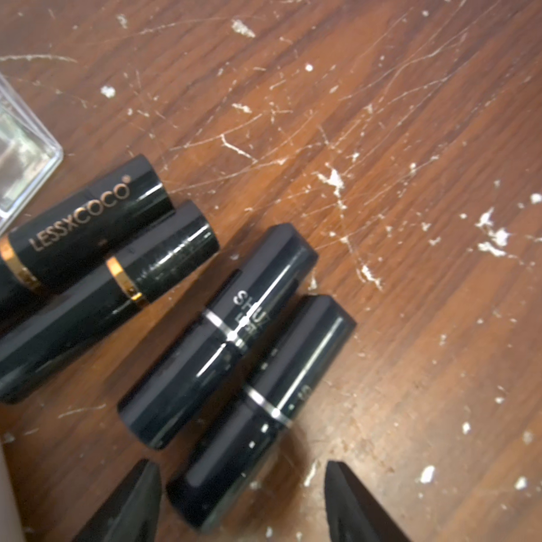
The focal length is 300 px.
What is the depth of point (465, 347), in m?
0.120
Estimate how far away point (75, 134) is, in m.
0.115
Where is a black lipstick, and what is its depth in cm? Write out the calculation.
Location: (164, 399)
Endpoints: (135, 433), (303, 238)
Apparent size = √((303 − 135)² + (433 − 238)²) = 257 px
Real size ≈ 7.6 cm
Depth = focal length × real size / apparent size = 300 × 7.6 / 257 = 8.9 cm
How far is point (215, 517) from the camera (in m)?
0.091
